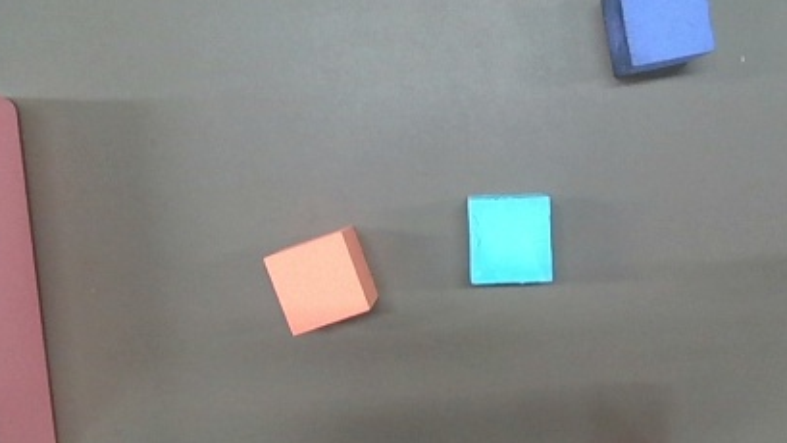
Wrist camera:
Q1. If the wrist camera were aimed at the sky-blue foam cube at (508, 224), which way should it pan to aim at the block at (322, 276), right or left?
A1. left

Q2. To avoid crossing, the arm entering from the image's left edge should take which object, the sky-blue foam cube at (508, 224) or the block at (322, 276)?
A2. the block

